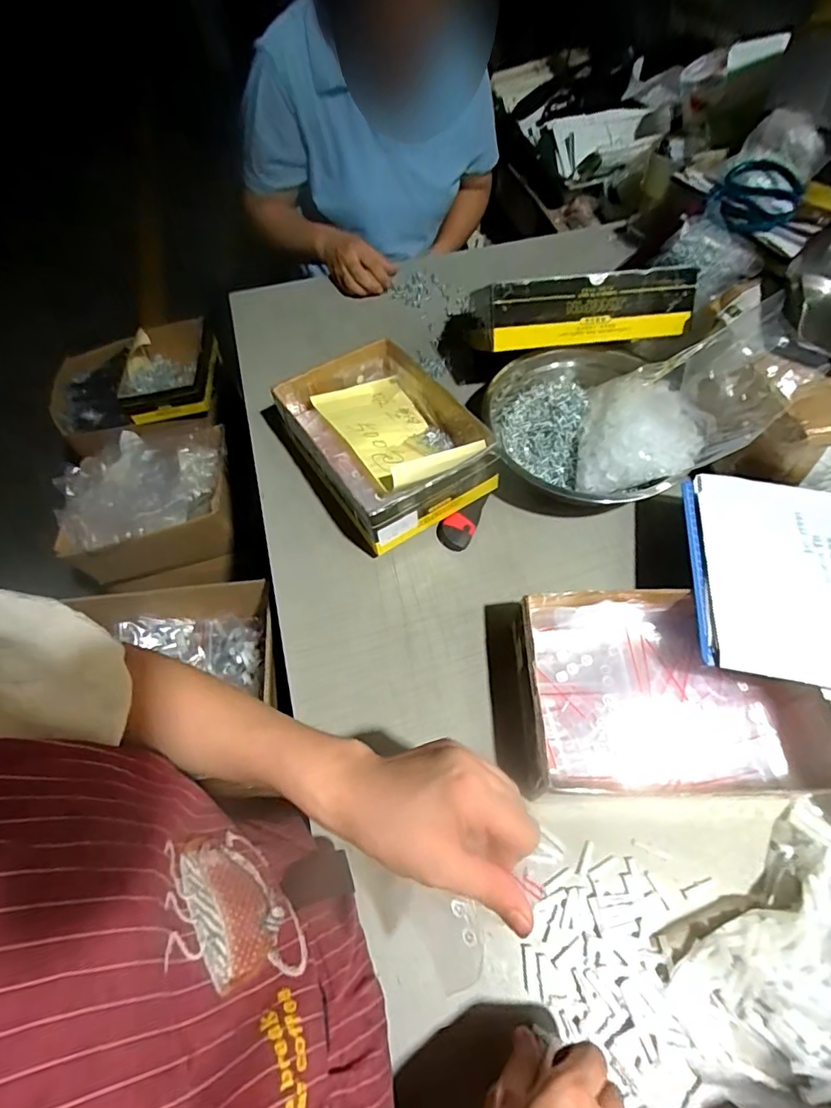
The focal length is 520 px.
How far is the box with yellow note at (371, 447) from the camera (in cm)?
63.9
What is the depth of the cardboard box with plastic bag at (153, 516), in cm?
99.8
